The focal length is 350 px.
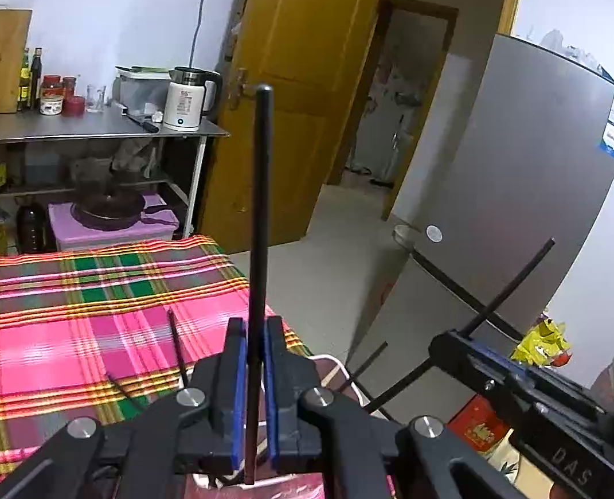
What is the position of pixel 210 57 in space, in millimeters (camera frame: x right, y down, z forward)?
(-455, -964, 1537)

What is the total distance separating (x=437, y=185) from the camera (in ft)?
9.02

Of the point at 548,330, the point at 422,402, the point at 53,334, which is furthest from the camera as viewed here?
the point at 422,402

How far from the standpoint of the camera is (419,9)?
2.48 metres

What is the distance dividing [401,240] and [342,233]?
509 mm

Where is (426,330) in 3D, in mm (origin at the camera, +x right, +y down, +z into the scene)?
(415, 275, 1141)

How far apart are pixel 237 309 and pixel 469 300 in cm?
79.5

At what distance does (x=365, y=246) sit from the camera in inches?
99.70

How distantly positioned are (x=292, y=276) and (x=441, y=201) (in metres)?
1.04

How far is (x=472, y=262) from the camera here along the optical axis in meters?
1.01

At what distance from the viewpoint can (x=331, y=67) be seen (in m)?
1.66

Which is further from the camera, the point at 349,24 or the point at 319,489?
the point at 349,24

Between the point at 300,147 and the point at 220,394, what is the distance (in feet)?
6.05

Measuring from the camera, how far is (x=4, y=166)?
0.99 meters

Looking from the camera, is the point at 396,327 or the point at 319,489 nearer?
the point at 319,489

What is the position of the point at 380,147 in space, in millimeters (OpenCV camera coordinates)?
(852, -1131, 3831)

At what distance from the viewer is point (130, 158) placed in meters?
1.36

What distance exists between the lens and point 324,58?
1.59 m

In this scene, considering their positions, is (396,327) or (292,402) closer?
(292,402)

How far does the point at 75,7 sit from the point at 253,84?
862 millimetres

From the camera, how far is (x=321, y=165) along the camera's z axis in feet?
6.71

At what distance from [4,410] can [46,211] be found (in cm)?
131.2

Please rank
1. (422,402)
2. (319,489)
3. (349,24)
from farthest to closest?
(349,24) > (422,402) > (319,489)
